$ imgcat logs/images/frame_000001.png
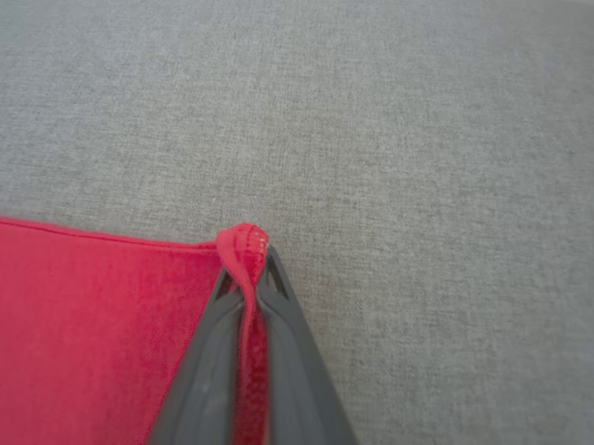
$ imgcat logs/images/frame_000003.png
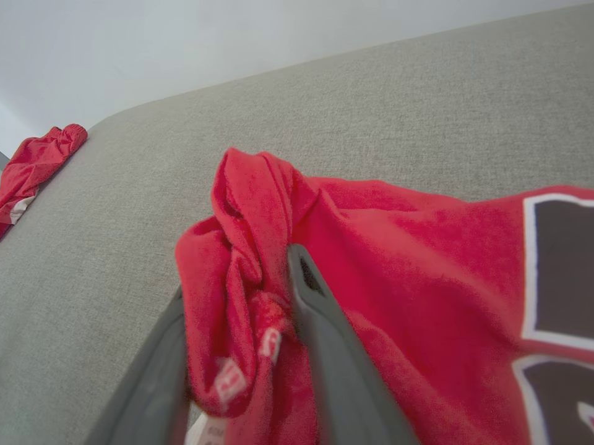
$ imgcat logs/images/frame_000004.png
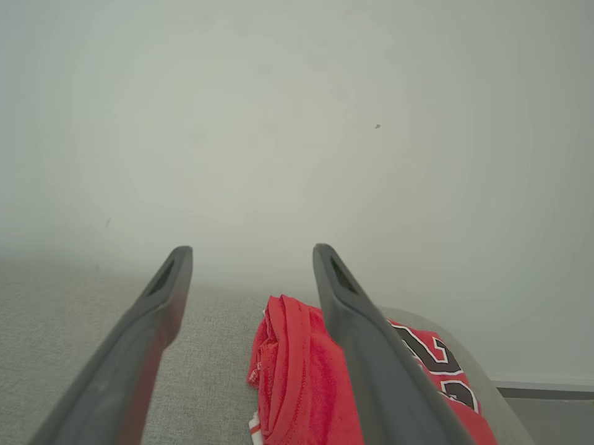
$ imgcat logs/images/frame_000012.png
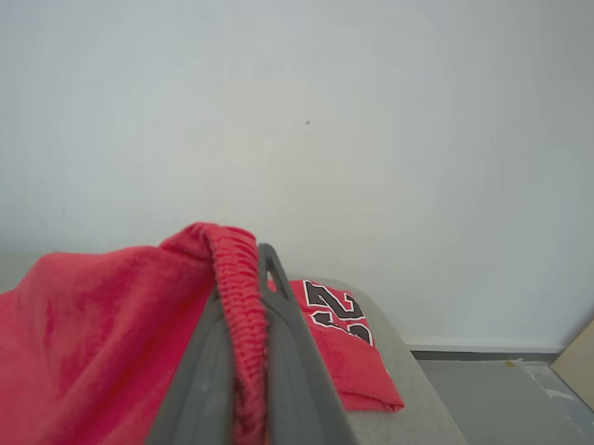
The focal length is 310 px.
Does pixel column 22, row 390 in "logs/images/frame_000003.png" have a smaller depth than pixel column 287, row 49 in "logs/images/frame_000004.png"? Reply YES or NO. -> YES
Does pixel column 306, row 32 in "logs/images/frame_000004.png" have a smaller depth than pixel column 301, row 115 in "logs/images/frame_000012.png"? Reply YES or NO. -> YES
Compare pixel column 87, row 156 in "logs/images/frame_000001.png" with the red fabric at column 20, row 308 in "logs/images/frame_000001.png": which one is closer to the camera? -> The red fabric at column 20, row 308 in "logs/images/frame_000001.png"
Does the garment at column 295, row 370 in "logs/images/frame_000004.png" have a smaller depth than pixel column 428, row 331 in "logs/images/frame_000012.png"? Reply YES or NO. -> YES
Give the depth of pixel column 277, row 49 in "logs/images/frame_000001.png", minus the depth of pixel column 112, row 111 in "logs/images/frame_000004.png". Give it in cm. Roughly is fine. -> -23 cm
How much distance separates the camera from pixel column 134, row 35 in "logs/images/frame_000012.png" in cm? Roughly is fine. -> Approx. 40 cm
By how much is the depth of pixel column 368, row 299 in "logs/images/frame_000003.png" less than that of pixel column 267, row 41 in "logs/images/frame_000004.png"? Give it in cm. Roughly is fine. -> 25 cm
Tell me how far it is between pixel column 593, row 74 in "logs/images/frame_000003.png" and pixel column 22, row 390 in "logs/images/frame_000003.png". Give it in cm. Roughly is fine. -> Approx. 41 cm
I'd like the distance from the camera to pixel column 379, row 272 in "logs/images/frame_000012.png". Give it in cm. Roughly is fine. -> Approx. 63 cm
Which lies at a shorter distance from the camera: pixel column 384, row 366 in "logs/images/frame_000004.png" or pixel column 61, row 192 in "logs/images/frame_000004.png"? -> Pixel column 384, row 366 in "logs/images/frame_000004.png"
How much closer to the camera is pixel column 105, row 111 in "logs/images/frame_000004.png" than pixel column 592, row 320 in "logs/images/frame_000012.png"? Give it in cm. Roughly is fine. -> 44 cm
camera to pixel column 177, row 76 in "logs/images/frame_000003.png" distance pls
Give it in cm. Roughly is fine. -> Approx. 60 cm
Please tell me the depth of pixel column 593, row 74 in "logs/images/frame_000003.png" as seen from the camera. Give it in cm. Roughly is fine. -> Approx. 19 cm
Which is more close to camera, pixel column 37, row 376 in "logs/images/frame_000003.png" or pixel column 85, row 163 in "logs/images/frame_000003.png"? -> Pixel column 37, row 376 in "logs/images/frame_000003.png"
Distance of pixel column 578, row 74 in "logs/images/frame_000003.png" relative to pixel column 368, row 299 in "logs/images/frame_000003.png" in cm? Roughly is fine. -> Approx. 19 cm
